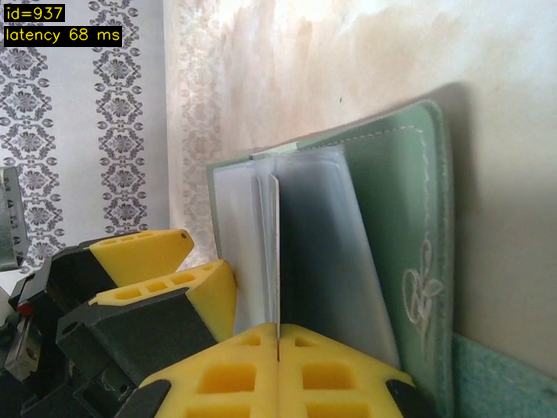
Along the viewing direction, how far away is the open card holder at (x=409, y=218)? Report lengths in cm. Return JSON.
{"value_cm": 6.7}
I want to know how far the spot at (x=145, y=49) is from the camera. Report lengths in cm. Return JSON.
{"value_cm": 55.6}
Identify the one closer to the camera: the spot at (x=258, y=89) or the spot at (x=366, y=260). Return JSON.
{"value": "spot at (x=366, y=260)"}
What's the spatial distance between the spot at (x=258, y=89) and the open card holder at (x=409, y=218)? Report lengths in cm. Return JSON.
{"value_cm": 10.7}
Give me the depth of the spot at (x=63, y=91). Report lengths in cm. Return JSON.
{"value_cm": 52.7}
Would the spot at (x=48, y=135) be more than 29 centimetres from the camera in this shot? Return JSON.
{"value": true}
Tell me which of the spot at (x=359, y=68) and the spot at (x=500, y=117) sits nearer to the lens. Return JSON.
{"value": "spot at (x=500, y=117)"}
